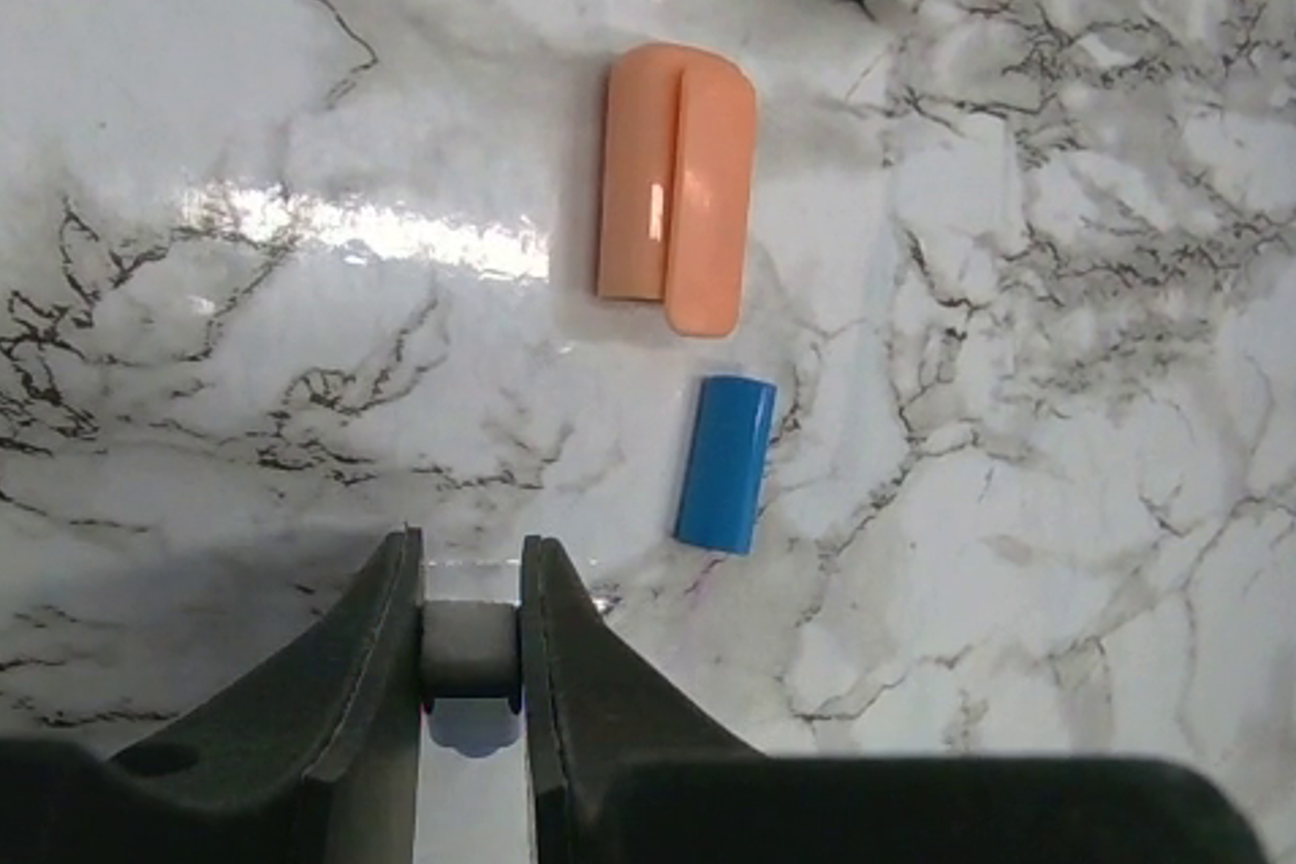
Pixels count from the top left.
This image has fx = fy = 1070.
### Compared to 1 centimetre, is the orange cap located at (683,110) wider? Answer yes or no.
yes

